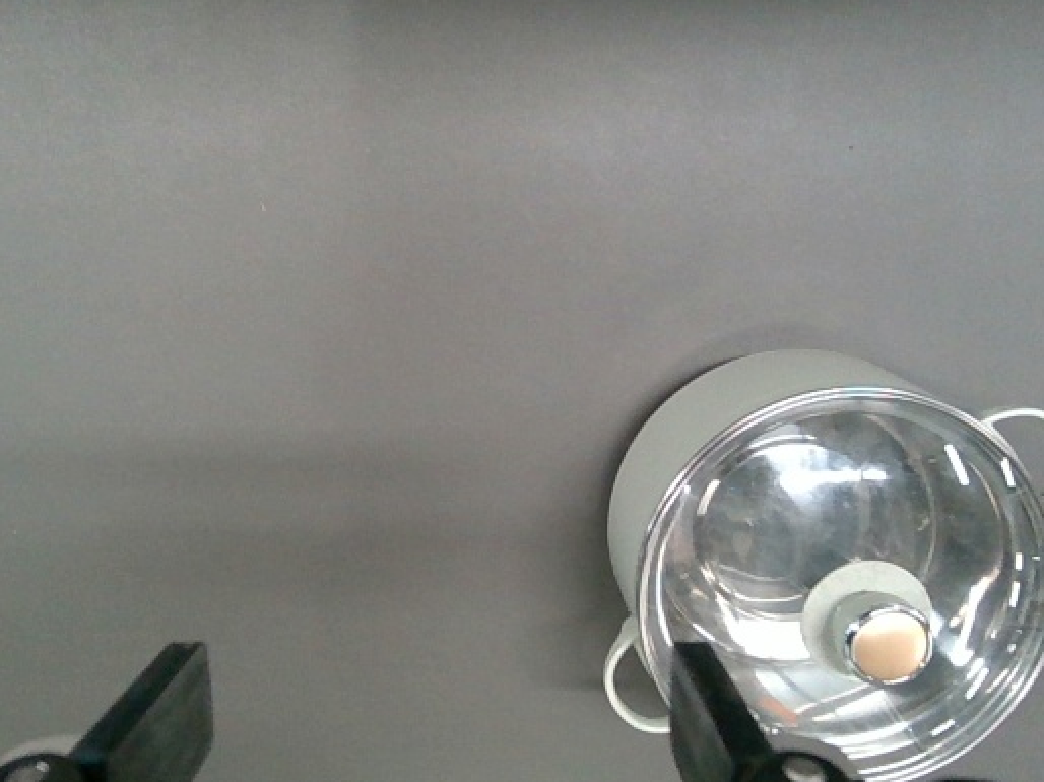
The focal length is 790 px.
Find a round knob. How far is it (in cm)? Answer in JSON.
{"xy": [888, 642], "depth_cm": 39.1}
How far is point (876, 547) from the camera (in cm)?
52.2
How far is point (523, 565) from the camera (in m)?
0.593
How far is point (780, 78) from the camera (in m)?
0.519
